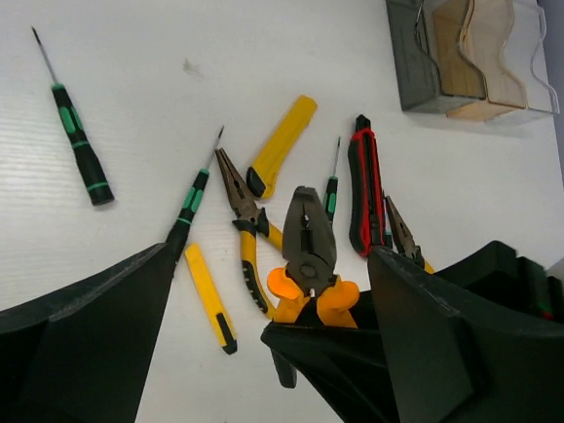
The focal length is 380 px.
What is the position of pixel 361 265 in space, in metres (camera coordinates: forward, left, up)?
(0.410, -0.086, -0.058)

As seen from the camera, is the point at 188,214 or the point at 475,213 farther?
the point at 475,213

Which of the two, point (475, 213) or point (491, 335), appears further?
point (475, 213)

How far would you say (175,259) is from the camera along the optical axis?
308 mm

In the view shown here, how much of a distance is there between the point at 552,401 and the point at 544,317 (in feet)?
0.321

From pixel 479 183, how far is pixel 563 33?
384 mm

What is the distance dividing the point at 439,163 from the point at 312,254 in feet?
1.261

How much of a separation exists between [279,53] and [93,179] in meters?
0.226

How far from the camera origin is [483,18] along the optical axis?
1.566ft

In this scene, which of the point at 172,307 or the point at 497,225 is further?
the point at 497,225

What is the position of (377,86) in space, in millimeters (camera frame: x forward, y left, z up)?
(454, -115, 150)

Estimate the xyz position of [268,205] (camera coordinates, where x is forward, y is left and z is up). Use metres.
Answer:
(0.368, 0.013, 0.006)

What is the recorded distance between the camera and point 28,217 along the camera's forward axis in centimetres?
27.7

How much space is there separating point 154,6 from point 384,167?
288 mm

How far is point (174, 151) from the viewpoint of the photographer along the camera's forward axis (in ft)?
1.090

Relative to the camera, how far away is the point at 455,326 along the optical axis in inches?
3.05

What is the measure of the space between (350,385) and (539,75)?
0.675m

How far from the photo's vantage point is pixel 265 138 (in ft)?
1.229

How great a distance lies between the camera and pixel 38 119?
28.7cm

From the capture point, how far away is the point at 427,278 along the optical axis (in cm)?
10.6

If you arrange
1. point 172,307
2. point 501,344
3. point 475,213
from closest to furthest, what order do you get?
point 501,344 → point 172,307 → point 475,213

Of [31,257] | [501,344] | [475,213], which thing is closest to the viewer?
[501,344]

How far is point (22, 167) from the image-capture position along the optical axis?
27.9 cm
